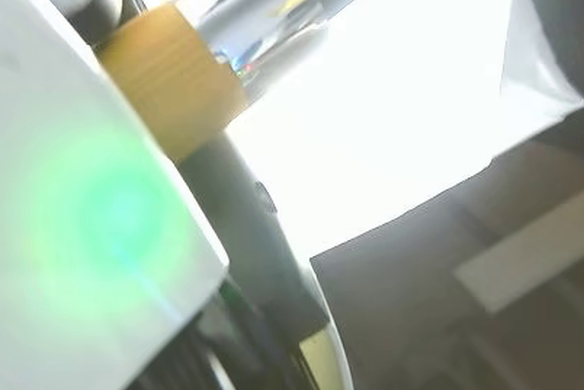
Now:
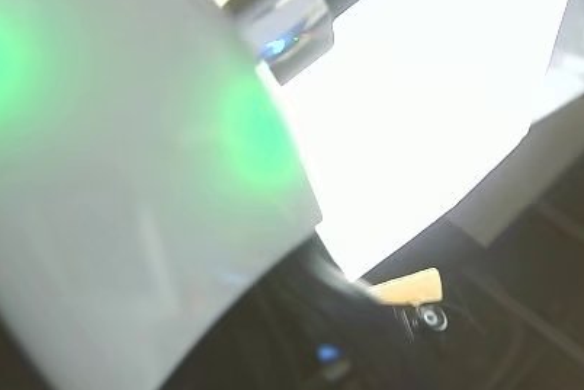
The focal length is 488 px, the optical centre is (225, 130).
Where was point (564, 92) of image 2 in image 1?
[520, 123]
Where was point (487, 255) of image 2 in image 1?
[494, 322]
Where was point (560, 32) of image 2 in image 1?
[507, 59]
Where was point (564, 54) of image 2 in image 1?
[515, 82]
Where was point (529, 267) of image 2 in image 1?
[538, 344]
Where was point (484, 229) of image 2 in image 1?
[494, 294]
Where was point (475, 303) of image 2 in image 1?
[473, 370]
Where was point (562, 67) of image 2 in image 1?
[515, 96]
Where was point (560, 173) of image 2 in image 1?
out of view
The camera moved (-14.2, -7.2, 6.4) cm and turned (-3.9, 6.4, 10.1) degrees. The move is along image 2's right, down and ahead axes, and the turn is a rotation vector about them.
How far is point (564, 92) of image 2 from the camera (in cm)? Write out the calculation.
Match in image 1: (520, 123)
Lens distortion: too large to triangulate
Estimated depth ≈ 66.5 cm
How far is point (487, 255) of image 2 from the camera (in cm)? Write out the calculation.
Match in image 1: (494, 322)
Lens distortion: too large to triangulate
Estimated depth ≈ 212.3 cm
